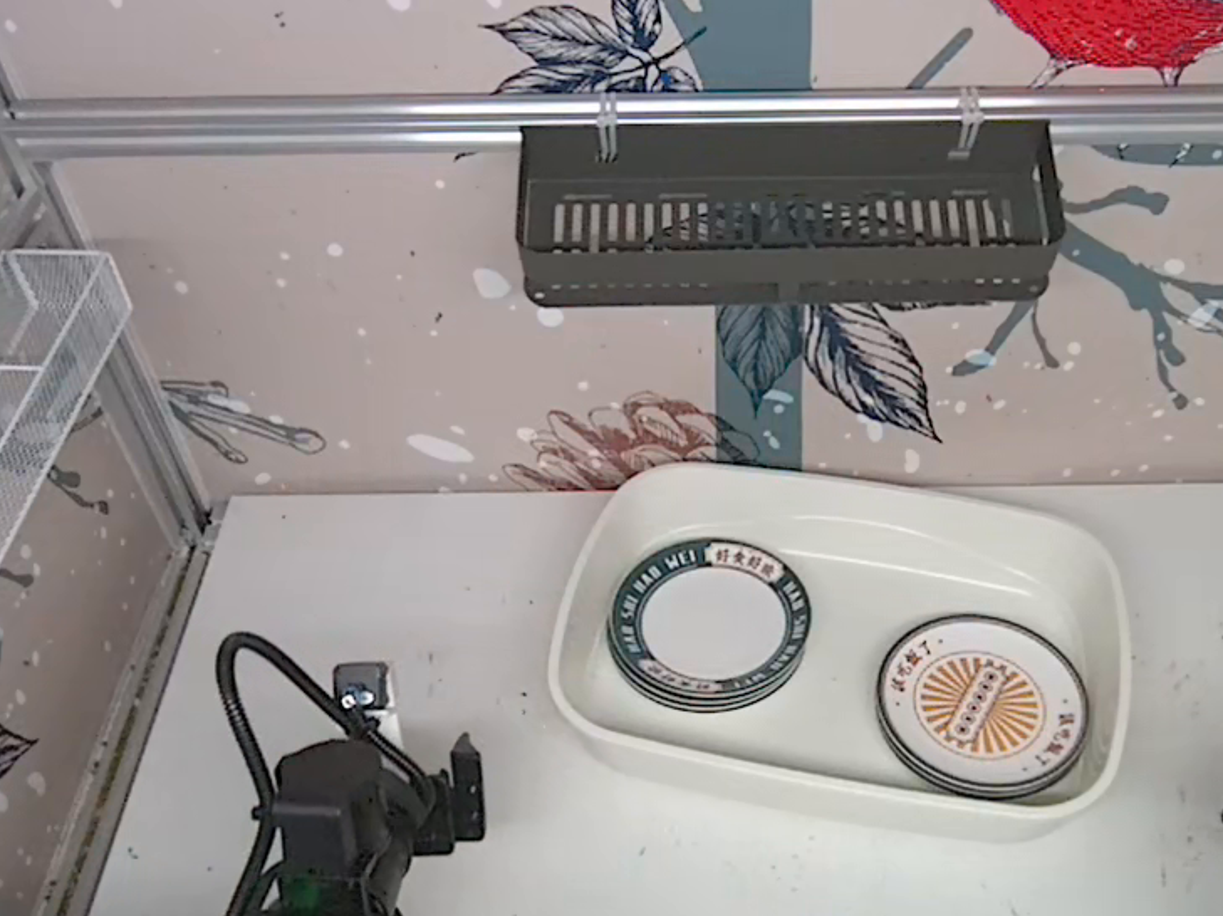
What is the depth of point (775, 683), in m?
1.051
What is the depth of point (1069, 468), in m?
1.259
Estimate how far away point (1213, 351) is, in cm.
114.8
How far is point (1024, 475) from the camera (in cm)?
125.9
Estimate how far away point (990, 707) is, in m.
1.047
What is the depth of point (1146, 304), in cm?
111.7
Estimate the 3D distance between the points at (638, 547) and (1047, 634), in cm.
38.8
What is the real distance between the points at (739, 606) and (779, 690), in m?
0.099
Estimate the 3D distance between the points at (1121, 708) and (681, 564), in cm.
41.4
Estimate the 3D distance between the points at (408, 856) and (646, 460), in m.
0.557
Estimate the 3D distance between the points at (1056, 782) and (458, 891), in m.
0.494
